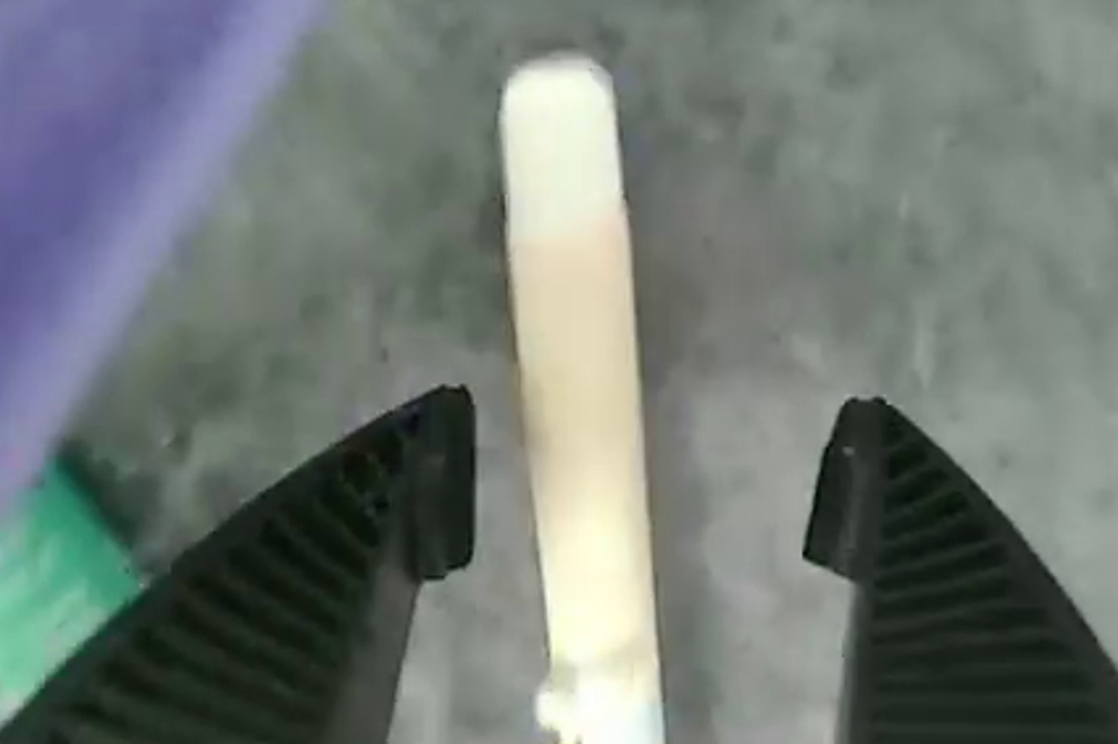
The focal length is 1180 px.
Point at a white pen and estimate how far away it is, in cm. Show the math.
Pixel: (577, 369)
Opposite edges: (530, 466), (643, 459)
Apparent span = sqrt((643 - 530)**2 + (466 - 459)**2) = 113 px
True span ~ 1.2 cm
Distance from the camera = focal length * true span / apparent span = 1180 * 1.2 / 113 = 12.5 cm
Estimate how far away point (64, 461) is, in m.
0.136
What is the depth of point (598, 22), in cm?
11.8
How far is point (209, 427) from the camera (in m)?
0.135
